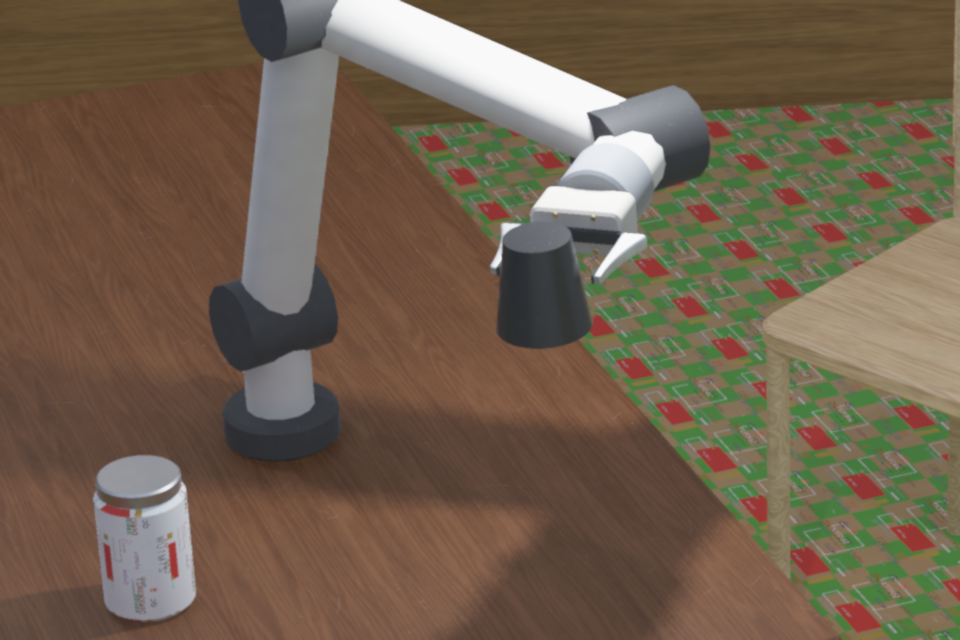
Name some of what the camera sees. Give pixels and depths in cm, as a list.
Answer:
- cup (541,288): 274.0 cm

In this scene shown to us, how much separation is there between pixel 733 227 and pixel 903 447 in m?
0.780

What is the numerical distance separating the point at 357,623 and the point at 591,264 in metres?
2.404

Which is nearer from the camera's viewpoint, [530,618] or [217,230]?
[530,618]

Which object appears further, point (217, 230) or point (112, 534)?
point (217, 230)

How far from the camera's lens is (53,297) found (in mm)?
3600

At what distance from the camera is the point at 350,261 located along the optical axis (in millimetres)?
3648

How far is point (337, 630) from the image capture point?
2.969 meters

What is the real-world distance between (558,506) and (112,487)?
0.443 m

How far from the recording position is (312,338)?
10.582ft

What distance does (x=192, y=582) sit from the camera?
3.009m

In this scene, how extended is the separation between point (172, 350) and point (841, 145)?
2.446 m

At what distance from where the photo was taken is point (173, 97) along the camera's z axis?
408.6 cm

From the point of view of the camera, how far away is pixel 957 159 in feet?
14.084

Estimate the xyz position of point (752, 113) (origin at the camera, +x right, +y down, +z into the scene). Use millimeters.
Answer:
(473, -359, 5853)

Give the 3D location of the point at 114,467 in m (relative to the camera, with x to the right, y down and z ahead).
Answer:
(-0.324, 0.131, 2.983)

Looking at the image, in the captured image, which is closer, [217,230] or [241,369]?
[241,369]

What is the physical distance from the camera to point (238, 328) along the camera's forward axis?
3.203 meters
